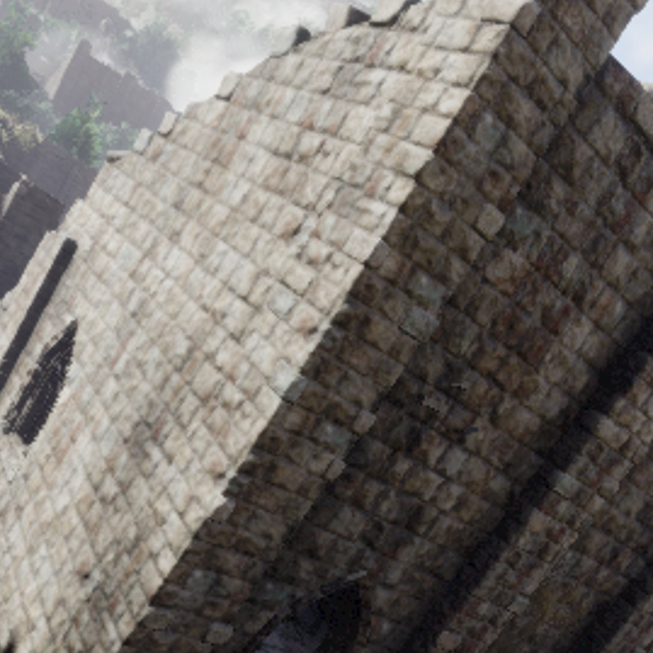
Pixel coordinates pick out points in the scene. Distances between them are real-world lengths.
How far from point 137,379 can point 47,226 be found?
35.3ft

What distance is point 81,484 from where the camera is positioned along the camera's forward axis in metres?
12.1

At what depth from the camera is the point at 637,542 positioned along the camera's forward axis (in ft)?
45.7

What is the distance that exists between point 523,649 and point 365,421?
703 cm

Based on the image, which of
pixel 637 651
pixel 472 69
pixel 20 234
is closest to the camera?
pixel 472 69

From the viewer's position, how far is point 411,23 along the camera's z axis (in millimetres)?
10419

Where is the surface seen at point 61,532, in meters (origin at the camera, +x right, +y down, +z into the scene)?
(-4.29, 3.33, 11.86)

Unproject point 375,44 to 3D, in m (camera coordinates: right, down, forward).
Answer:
(0.55, -3.47, 10.88)

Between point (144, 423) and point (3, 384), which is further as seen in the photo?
point (3, 384)

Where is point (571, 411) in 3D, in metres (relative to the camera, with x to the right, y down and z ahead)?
(3.55, 1.32, 11.70)

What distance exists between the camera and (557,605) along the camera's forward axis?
13.6 metres

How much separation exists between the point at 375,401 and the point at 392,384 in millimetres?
284

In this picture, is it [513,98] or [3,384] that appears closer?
[513,98]

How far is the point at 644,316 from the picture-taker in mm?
11647

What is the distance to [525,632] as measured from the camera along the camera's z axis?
1343 centimetres

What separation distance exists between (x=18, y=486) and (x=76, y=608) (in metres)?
4.28

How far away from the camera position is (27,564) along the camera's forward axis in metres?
12.3

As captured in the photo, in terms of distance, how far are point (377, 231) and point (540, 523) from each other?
18.5 ft

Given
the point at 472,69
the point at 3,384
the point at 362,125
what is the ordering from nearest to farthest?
the point at 472,69 → the point at 362,125 → the point at 3,384

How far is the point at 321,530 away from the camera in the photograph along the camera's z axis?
33.6 feet

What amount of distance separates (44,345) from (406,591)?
356 inches

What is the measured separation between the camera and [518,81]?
8.77 metres
